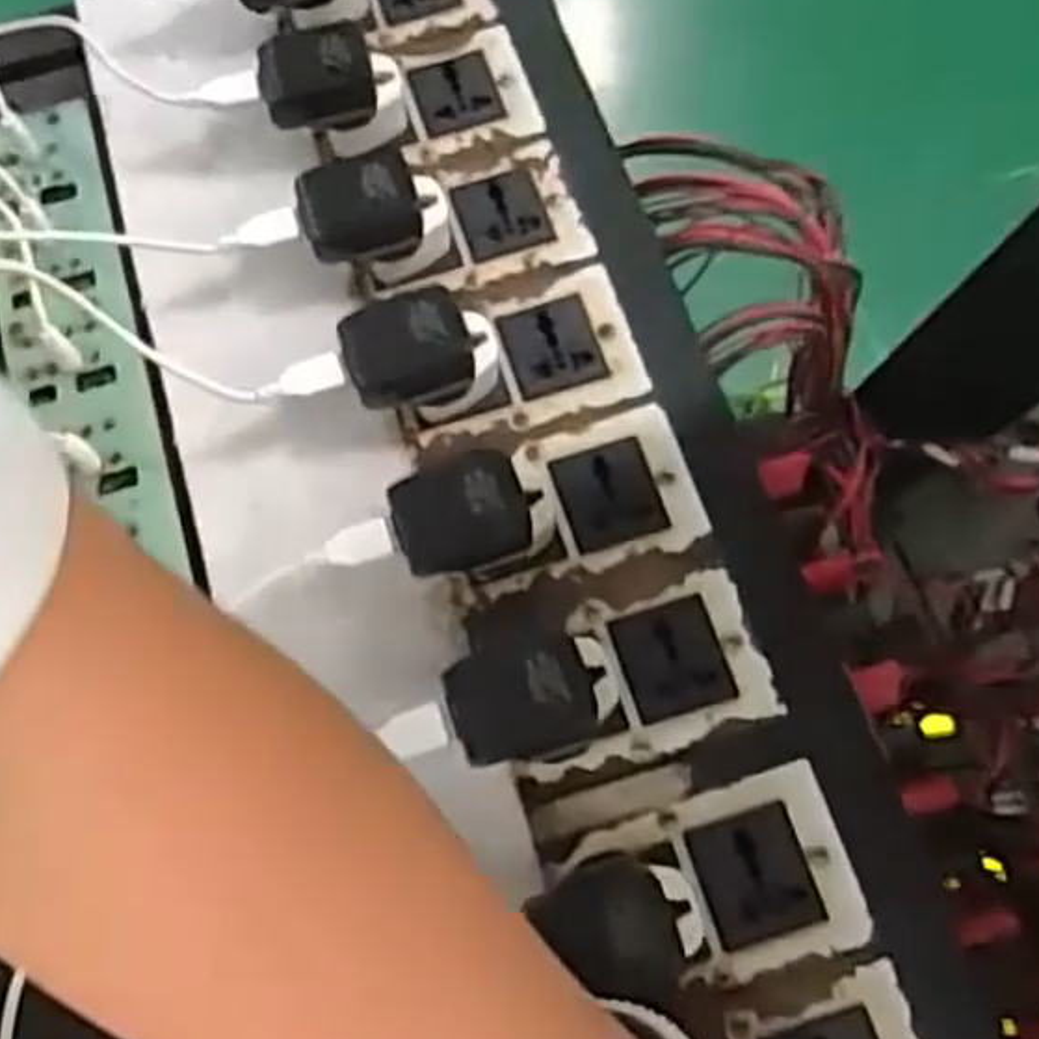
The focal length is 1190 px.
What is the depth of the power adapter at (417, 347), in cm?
47.0
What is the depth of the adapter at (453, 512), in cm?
44.3
